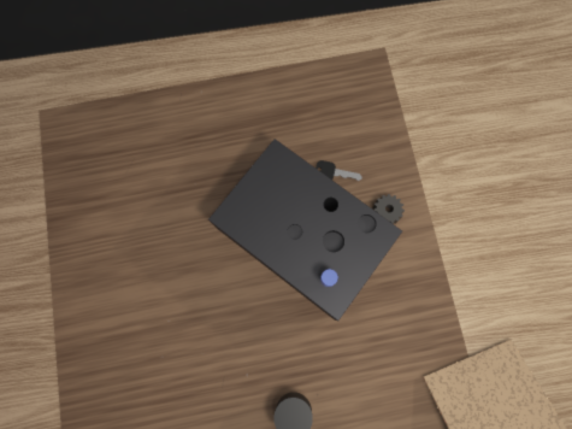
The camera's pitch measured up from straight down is 12 deg.
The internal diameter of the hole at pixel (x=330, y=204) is 1.3cm.
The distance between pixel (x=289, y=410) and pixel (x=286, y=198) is 17.6cm.
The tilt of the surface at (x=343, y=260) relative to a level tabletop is 0 deg.
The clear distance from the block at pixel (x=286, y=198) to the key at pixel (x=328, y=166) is 0.5cm.
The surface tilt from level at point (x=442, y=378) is 19 deg.
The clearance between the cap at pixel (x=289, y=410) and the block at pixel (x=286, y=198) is 7.0cm.
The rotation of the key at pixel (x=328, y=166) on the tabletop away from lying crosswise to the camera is 13 deg.
